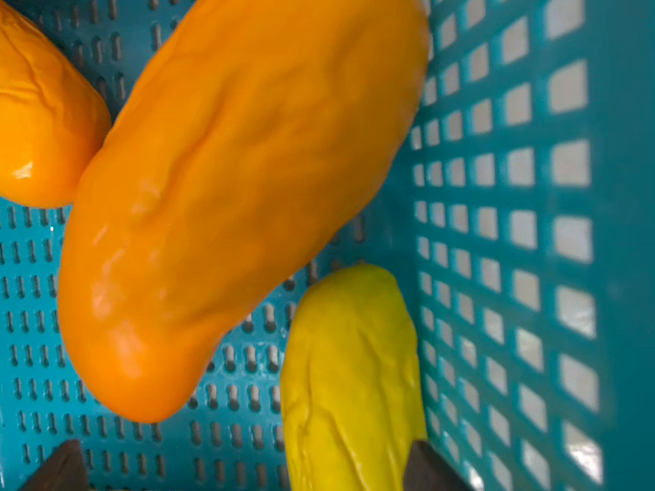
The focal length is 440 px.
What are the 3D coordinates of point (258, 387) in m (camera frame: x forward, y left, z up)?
(0.172, 0.029, -0.052)

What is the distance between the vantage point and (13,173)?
11.8 cm

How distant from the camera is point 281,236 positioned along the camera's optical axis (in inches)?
4.32

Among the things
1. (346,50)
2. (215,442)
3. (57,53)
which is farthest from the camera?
(215,442)

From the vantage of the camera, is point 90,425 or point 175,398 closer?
point 175,398

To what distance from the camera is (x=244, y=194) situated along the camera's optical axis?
10.2 centimetres

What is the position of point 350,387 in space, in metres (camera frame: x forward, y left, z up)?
(0.125, -0.005, -0.036)

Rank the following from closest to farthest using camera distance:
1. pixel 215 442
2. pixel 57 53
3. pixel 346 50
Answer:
pixel 346 50
pixel 57 53
pixel 215 442

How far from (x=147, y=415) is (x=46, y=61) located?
10.8 centimetres

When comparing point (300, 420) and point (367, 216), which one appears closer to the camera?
point (300, 420)

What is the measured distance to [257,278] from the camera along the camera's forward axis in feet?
0.37

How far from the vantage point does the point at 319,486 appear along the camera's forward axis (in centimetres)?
12.5

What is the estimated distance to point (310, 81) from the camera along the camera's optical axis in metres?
0.10

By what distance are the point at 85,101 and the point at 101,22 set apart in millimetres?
50

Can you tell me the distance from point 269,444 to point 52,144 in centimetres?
13.1

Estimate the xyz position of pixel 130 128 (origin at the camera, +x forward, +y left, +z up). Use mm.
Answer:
(107, 53, 29)

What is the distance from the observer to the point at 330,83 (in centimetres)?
9.7

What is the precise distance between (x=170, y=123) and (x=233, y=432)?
4.96 inches

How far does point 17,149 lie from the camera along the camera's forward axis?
0.378ft

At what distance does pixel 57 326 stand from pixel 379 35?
0.566 feet

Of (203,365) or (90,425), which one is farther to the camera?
(90,425)

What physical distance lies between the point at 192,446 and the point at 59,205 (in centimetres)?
10.8

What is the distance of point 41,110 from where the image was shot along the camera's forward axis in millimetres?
115
